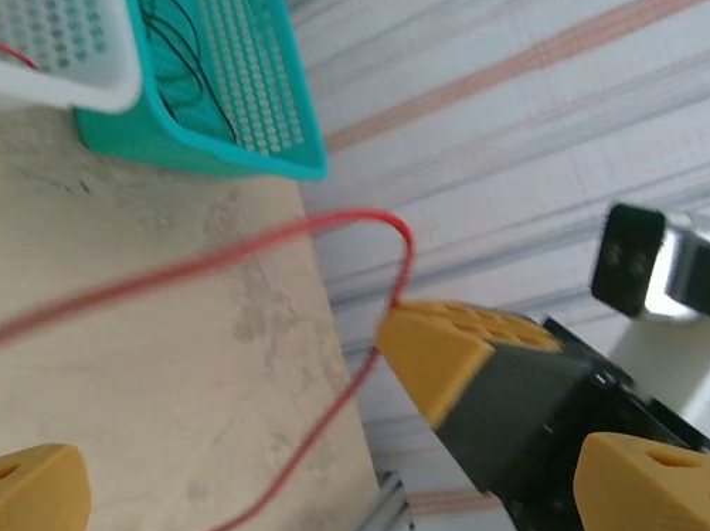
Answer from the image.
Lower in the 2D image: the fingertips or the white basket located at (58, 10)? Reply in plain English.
The fingertips are lower in the 2D image.
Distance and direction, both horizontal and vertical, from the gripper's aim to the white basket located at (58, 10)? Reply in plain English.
Adjust 17.5cm left and 6.2cm up.
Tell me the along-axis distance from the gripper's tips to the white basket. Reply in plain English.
Estimated 32.2cm.
